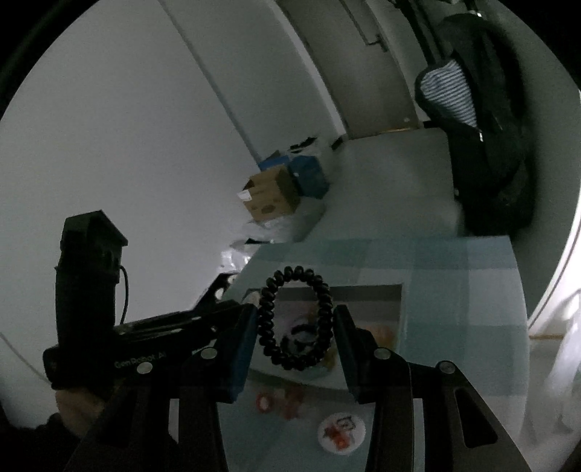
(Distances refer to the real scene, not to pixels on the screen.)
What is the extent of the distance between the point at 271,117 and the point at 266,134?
0.172 metres

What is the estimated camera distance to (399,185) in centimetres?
116.5

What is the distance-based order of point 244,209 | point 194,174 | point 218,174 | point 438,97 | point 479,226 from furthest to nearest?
point 244,209 > point 218,174 > point 194,174 > point 479,226 > point 438,97

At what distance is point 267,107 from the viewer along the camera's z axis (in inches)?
53.66

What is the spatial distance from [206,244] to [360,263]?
3.133 feet

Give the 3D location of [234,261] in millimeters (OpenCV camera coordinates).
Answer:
(-313, 48, 1113)

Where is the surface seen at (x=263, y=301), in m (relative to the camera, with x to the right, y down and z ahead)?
(-0.017, 0.026, 0.115)

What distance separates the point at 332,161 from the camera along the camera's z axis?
1.526m

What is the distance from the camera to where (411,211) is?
96.3 centimetres

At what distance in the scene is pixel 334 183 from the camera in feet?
4.987

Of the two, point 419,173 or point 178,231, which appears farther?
point 419,173

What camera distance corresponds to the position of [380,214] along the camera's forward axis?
1.050m

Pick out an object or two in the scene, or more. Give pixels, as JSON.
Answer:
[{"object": "black beaded bracelet", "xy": [295, 317]}]

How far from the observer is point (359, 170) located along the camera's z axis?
1.522 m

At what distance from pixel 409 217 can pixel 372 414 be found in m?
0.961

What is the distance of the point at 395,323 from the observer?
198 millimetres

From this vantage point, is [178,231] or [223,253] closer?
[178,231]

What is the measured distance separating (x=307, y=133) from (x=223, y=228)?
1.182 metres
